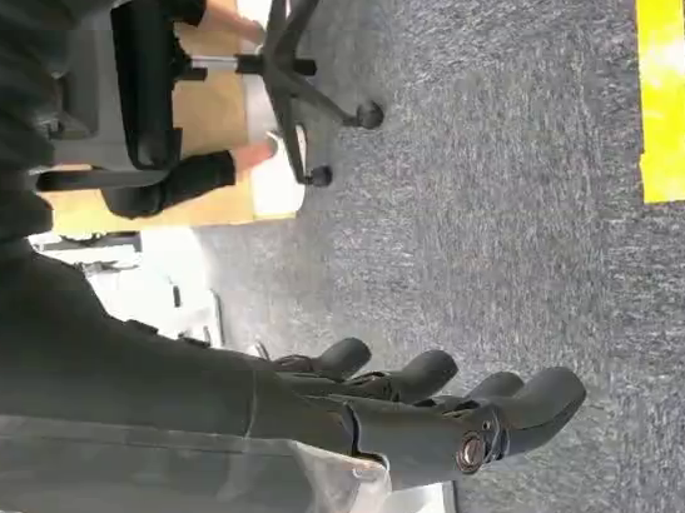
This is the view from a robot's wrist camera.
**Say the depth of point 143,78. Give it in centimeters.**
112.6 cm.

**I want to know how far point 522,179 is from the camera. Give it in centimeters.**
75.0 cm.

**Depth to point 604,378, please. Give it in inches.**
25.7 in.

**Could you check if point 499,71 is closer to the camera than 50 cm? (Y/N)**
N.

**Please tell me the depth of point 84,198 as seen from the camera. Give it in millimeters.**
1453 mm.

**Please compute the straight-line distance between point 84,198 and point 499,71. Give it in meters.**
1.115 m.

